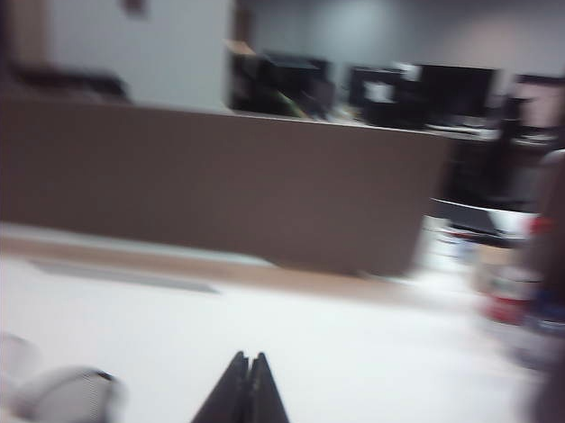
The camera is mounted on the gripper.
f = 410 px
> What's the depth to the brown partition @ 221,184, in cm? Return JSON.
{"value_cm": 88.1}
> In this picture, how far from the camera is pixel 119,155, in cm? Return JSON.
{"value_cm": 88.1}
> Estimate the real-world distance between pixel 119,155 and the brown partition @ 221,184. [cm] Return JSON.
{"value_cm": 22.4}
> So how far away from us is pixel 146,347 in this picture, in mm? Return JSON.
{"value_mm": 652}
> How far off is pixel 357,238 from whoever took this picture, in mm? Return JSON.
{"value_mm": 893}
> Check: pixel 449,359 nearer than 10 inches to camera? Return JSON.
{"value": false}
